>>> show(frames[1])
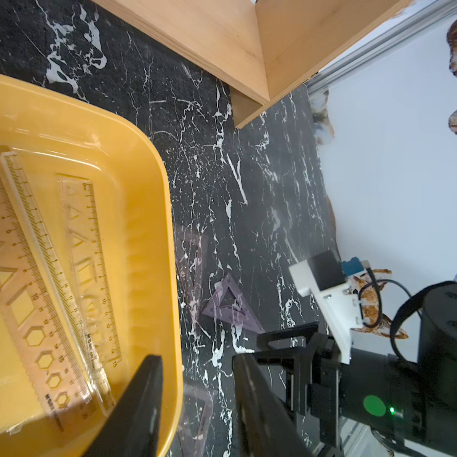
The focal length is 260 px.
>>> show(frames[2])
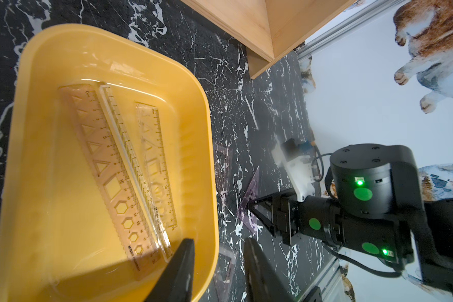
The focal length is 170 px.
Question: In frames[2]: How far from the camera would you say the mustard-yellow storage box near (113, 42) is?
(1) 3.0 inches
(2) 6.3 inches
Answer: 2

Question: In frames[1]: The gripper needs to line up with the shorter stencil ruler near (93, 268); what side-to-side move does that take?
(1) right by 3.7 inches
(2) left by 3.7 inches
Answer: 2

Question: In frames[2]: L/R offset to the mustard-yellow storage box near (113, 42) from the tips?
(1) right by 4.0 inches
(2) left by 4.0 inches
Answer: 2

